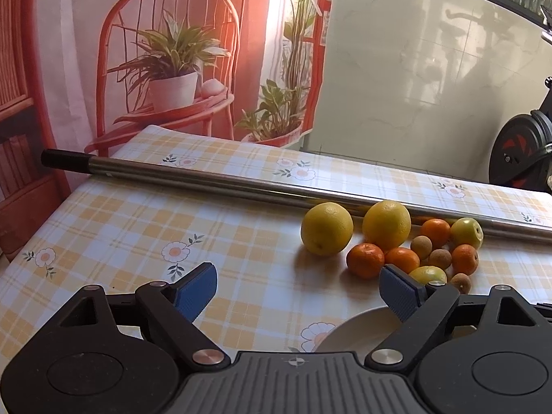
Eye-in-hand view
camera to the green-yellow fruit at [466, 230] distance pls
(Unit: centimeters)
33.2
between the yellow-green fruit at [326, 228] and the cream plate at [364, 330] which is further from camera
yellow-green fruit
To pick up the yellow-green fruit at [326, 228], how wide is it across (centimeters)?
5.4
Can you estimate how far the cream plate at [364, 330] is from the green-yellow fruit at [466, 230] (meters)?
0.193
